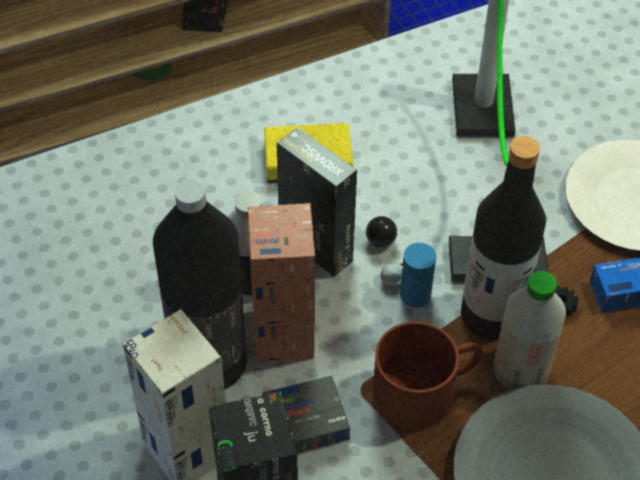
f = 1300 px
Need depth of the bottle seen at (203,274) from the camera. No need to be exact.
Answer: ~1.3 m.
Depth reading at the box seen at (176,394)? No need to be exact.
Answer: ~1.3 m.
quick check: the spot at (221,312) or the spot at (368,230) closer to cam?
Answer: The spot at (221,312).
For this image, determine the depth of the bulb seen at (391,273). No need to be exact.
Answer: ~1.6 m.
Can you tell how far the spot at (435,364) is from the camera? No need to be exact.
Answer: ~1.5 m.
Which is closest to the camera between the spot at (509,405) and the spot at (381,7)?
Answer: The spot at (509,405).
Let me check the distance from the bulb seen at (391,273) to the box seen at (176,394). No need to be exact.
Answer: ~0.4 m.
